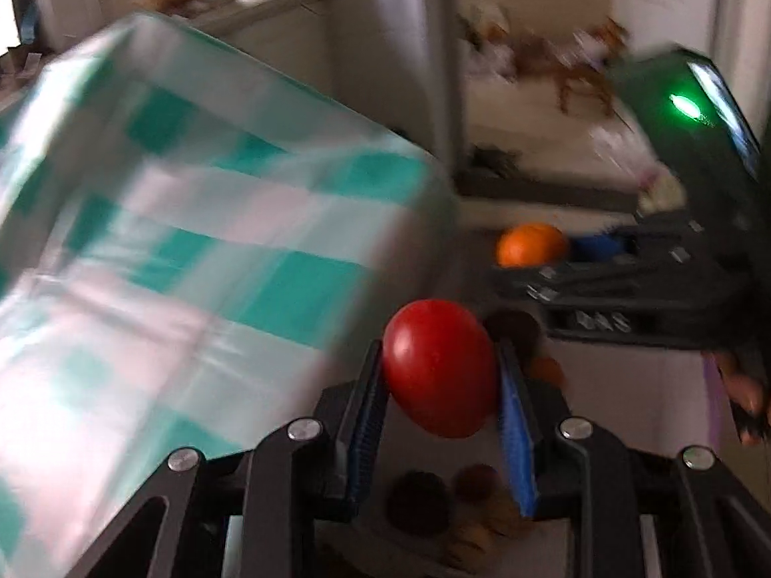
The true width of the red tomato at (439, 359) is 1.2 in.
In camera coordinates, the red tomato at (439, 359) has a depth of 4.1 in.
